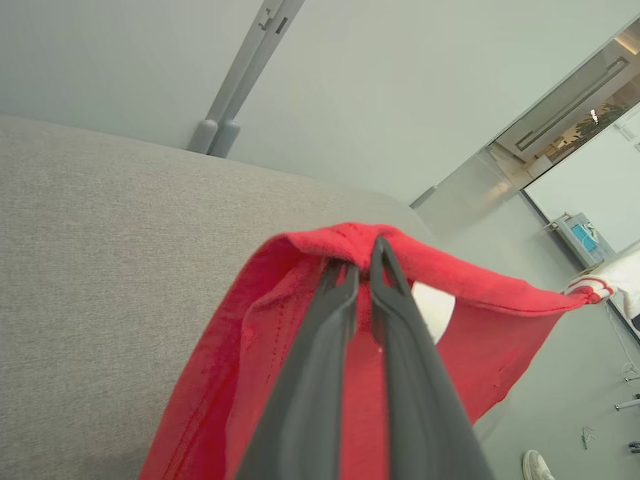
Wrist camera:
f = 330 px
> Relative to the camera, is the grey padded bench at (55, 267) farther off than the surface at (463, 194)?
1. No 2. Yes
1
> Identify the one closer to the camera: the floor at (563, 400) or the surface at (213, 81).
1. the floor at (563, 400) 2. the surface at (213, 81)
2
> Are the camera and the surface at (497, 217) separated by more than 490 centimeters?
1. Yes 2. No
2
